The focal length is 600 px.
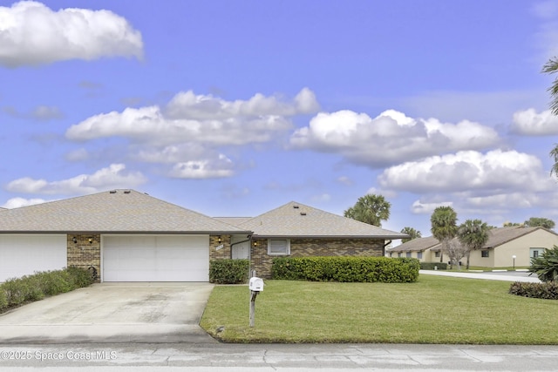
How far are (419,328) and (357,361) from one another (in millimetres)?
3226

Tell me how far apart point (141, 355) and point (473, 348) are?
5907mm

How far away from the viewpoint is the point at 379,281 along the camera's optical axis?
86.8 ft

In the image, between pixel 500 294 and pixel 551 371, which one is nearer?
pixel 551 371

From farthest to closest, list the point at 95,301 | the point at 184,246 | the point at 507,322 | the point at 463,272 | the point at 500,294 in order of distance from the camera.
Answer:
the point at 463,272, the point at 184,246, the point at 500,294, the point at 95,301, the point at 507,322

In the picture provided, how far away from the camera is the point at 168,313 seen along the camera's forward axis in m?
15.4

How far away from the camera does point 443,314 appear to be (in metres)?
15.1

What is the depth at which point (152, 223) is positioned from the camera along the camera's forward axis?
2570cm

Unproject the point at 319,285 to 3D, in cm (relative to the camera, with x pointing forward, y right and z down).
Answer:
(2362, 159, 389)

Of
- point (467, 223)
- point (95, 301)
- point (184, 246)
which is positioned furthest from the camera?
point (467, 223)

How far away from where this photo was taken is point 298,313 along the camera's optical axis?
15.0 metres

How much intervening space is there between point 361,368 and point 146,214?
19.0 meters

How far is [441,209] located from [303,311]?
159ft

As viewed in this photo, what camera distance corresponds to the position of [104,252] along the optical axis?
1011 inches

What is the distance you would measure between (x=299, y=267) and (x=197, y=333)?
1448cm

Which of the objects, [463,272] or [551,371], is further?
[463,272]

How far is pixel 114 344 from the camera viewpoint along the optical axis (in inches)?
440

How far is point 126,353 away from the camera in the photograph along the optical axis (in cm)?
1041

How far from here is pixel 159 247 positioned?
85.0 feet

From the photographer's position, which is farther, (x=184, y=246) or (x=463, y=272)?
(x=463, y=272)

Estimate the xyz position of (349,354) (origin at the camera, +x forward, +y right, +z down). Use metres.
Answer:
(10.38, 1.21, 2.89)

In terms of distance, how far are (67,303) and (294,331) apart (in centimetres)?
847

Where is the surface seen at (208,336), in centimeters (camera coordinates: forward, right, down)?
(1188, -138, 297)
